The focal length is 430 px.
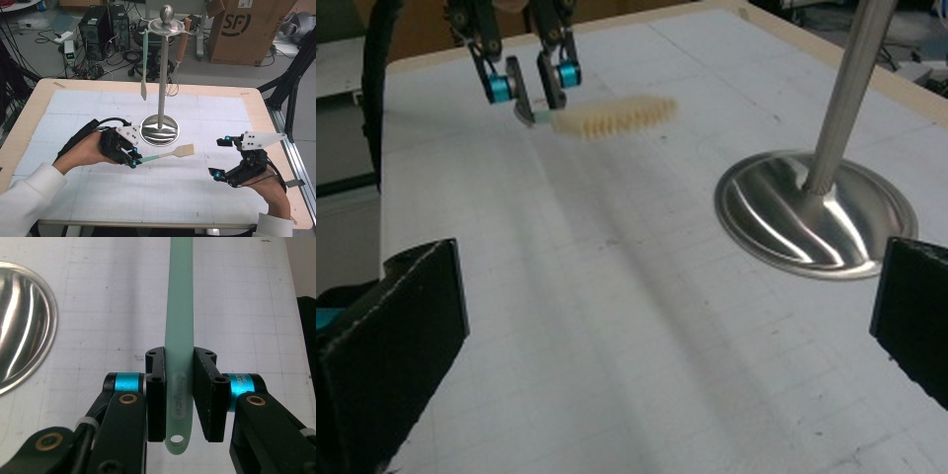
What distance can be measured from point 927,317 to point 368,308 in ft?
0.30

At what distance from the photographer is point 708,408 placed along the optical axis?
0.749 ft

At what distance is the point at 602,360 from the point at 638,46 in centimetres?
46.2

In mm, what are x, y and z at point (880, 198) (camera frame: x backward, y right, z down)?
(-330, 189, -29)

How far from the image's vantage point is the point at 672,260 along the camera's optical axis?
0.30 meters

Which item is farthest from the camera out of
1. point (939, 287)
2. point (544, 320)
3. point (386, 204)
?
point (386, 204)

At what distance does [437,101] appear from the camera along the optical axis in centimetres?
48.6

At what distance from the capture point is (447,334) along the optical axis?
0.08 m

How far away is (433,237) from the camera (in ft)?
1.07

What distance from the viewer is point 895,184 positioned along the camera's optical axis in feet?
1.16

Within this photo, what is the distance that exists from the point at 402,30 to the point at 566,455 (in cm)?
192.5

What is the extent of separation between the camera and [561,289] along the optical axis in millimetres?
288

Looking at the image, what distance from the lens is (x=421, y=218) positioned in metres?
0.34

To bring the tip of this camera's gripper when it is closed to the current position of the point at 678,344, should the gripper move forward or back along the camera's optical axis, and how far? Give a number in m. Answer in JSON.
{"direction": "forward", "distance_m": 0.143}

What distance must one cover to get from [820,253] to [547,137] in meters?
0.27

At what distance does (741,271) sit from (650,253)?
0.06m

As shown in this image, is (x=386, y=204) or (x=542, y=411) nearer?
(x=542, y=411)

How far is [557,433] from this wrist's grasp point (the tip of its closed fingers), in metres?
0.15

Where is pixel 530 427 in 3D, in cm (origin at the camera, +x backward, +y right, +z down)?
(-22.3, -5.3, 10.0)

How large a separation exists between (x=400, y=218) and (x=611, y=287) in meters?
0.19

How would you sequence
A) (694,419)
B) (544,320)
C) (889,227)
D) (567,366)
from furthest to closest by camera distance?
(889,227) → (544,320) → (567,366) → (694,419)

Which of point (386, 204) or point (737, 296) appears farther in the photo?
point (386, 204)

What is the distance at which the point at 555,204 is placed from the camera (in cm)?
35.0

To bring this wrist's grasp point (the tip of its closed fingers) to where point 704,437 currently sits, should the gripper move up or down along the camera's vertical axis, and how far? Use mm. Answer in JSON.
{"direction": "down", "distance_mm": 95}

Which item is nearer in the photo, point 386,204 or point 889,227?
point 889,227

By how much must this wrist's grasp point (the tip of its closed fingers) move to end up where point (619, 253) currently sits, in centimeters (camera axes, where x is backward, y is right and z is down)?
(-19.7, -1.6, 0.6)

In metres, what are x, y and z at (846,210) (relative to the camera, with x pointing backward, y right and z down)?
(-0.319, 0.157, -0.020)
